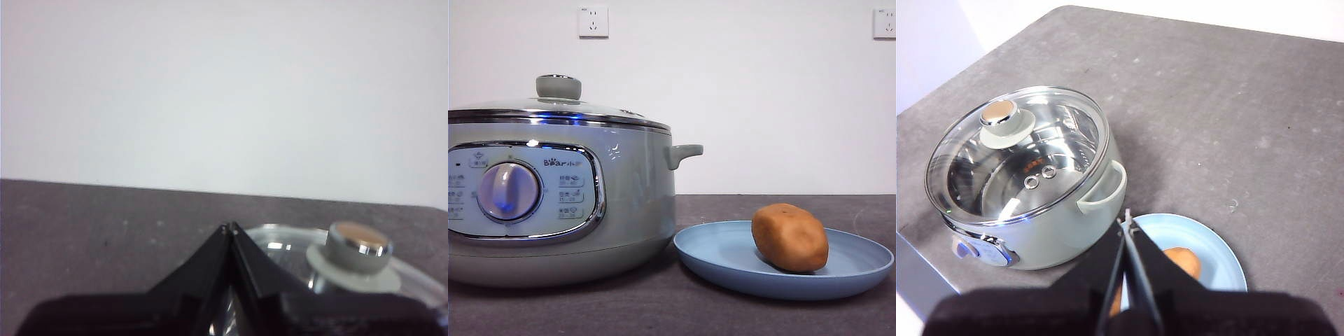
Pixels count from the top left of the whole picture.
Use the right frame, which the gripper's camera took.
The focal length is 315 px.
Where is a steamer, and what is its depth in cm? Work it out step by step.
Position in the image: (1046, 224)
Edges: (945, 221), (1113, 138)
Size in the image = √((1113 - 945)² + (221 - 138)²) = 187 px
Physical size ≈ 22.1 cm
Distance from the camera = focal length × physical size / size in the image = 315 × 22.1 / 187 = 37.2 cm
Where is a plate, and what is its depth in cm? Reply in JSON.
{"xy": [1215, 253], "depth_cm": 40.6}
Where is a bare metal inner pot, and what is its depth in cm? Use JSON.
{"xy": [1001, 176], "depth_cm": 50.0}
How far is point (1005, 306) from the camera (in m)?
0.05
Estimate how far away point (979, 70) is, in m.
0.84
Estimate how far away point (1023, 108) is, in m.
0.48
